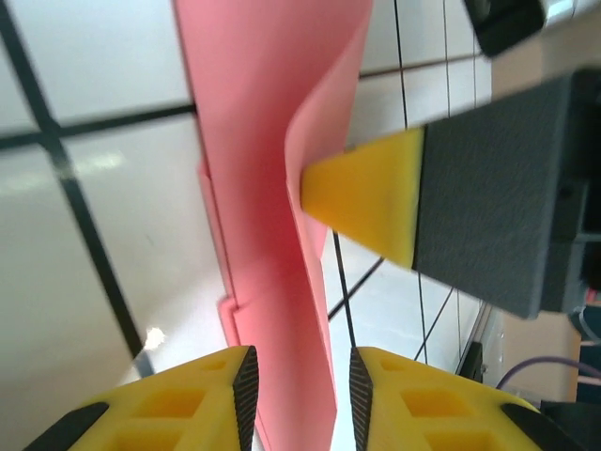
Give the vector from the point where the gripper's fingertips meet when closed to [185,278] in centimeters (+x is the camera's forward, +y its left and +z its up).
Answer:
(1.3, 3.4, 2.0)

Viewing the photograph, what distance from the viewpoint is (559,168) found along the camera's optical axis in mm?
88

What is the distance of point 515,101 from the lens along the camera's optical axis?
0.083 metres

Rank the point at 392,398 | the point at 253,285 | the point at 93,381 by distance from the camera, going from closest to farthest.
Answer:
the point at 392,398
the point at 93,381
the point at 253,285

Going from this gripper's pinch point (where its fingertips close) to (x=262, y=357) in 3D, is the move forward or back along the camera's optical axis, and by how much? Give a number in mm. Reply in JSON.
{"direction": "forward", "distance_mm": 39}

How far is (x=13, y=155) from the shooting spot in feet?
0.237

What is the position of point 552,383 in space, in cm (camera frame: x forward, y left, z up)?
(62.7, -43.3, -26.6)

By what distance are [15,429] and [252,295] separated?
2.73 inches

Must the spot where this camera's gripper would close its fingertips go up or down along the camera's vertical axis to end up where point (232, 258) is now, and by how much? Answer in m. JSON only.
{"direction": "up", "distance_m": 0.024}

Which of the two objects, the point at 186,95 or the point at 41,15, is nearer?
the point at 41,15

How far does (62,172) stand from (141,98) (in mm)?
27

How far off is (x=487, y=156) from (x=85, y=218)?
9.3cm

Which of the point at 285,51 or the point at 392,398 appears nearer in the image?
the point at 392,398

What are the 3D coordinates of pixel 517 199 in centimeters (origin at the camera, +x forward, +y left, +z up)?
(8.6, -5.1, 0.7)

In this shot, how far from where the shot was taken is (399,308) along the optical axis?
24.3 cm

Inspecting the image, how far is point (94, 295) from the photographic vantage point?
3.39 inches

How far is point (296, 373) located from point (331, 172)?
85mm

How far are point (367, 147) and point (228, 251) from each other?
2.13 inches

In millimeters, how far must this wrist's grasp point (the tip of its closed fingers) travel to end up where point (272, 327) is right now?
44

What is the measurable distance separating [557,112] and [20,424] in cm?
13.3

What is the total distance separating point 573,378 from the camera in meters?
0.606

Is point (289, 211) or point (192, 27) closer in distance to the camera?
point (192, 27)

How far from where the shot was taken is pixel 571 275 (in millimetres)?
97

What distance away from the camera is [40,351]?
3.07 inches

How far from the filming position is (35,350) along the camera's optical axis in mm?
77

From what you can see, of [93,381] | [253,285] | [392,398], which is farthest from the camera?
[253,285]

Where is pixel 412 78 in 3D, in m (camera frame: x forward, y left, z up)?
(0.239, -0.074, 0.096)
